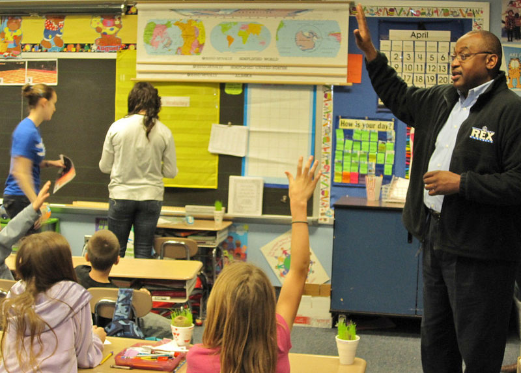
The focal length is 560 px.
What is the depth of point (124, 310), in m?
2.471
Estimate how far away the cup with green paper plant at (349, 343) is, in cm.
202.3
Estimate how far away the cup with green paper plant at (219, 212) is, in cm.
473.4
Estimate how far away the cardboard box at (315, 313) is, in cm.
445.3
